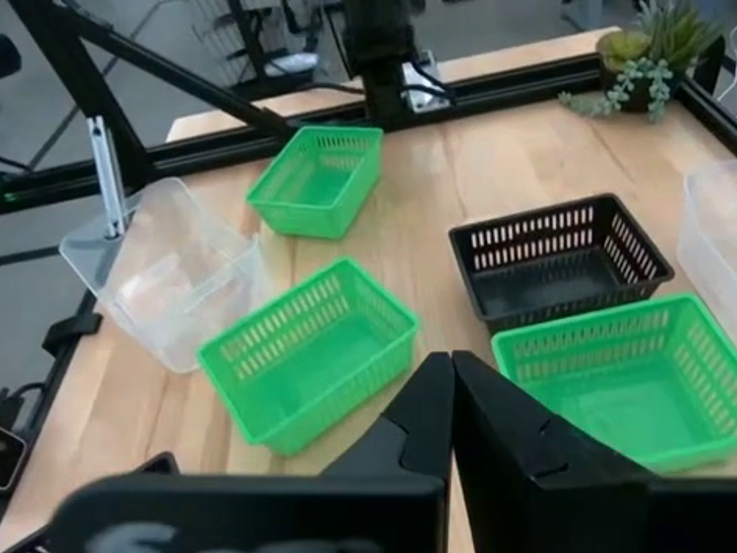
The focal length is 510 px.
direction to move the green basket at pixel <314, 352> to reach the black basket at pixel <561, 260>, left or right: right
Sliding the green basket at pixel <314, 352> over to the black basket at pixel <561, 260> would move it in the image in this vertical direction: up.
